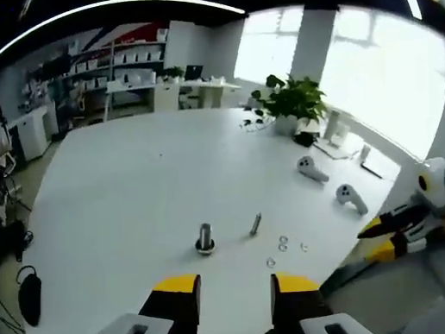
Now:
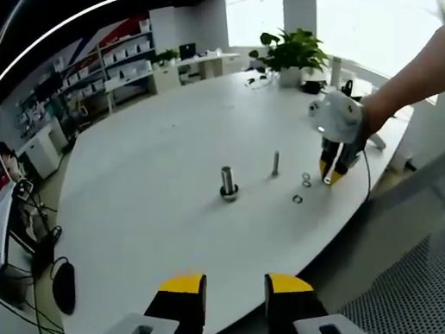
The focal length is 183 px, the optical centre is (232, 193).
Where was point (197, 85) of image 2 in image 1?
[194, 113]
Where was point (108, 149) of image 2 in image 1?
[92, 161]
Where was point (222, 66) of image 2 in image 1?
[221, 95]
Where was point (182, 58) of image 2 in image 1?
[186, 78]
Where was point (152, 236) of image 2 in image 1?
[122, 274]
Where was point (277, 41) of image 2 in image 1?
[281, 86]
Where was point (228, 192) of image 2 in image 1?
[203, 247]
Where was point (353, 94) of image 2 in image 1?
[343, 151]
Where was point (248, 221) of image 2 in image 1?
[220, 279]
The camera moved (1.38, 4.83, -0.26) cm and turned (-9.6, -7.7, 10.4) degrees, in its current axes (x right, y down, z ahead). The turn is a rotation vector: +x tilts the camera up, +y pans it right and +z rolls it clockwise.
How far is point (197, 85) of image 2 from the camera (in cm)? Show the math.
Match in image 1: (194, 113)
Lens distortion: too large to triangulate
Depth by eye ≈ 99.2 cm
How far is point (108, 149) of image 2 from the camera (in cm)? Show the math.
Match in image 1: (92, 161)
Lens distortion: too large to triangulate
Depth by eye ≈ 55.5 cm
